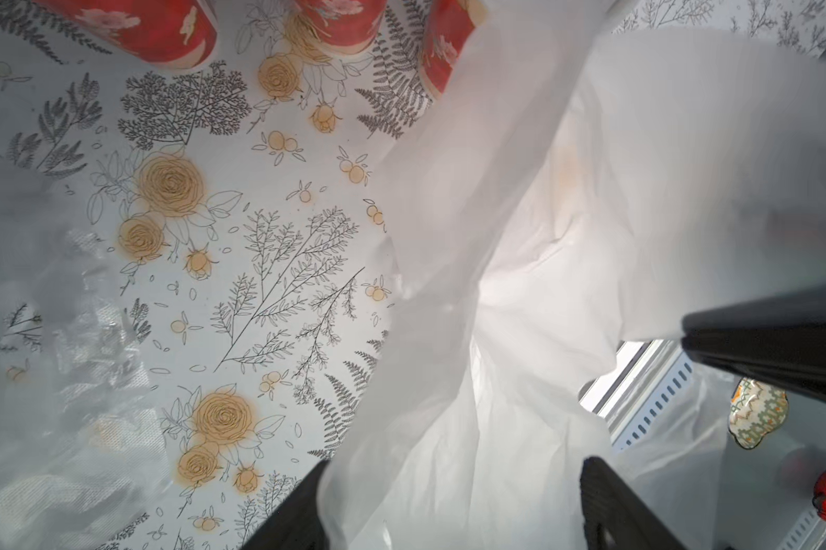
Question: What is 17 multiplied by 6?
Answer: 17 multiplied by 6 is 102.

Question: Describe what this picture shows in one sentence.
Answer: A gripper's dark fingers are near a crumpled white plastic bag on a flower-patterned tablecloth, with red floral cups along the top edge and another clear plastic bag on the left.

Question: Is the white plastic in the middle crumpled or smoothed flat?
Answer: It is crumpled.

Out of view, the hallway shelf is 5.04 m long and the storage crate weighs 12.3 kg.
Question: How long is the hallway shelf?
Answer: 5.04 m

Question: side-to-side offset of the milk tea cups near (126,6) from fingertips
(in m)
Answer: left 0.148 m

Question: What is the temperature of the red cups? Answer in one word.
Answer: Unknown

